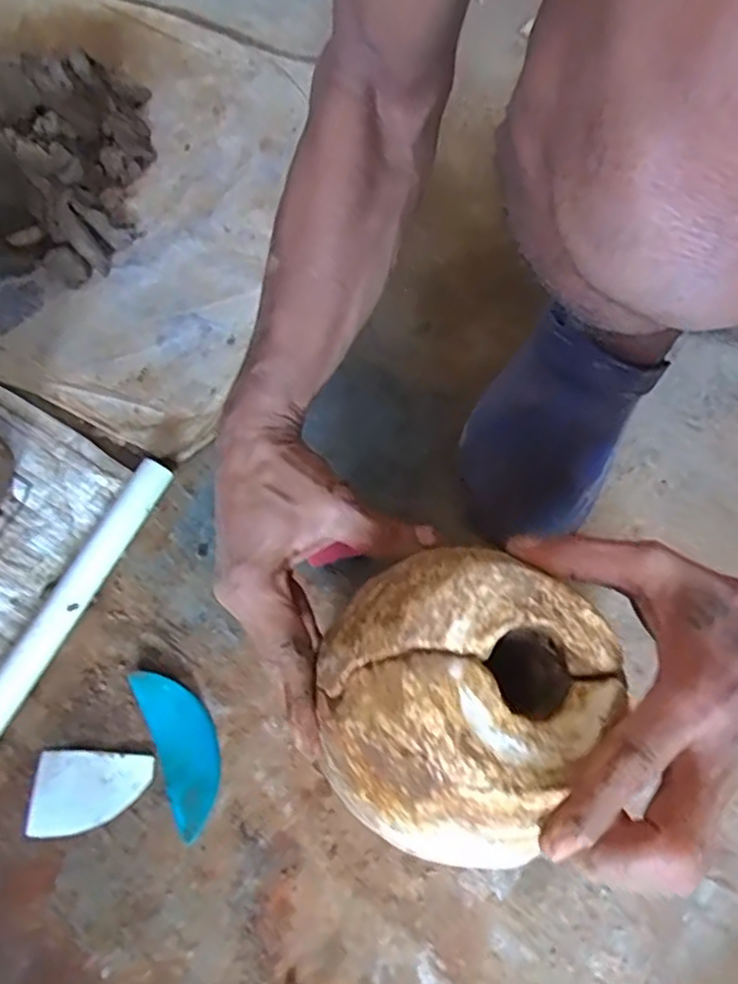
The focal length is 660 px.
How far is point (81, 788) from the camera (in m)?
0.461
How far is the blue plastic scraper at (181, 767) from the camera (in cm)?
46.7
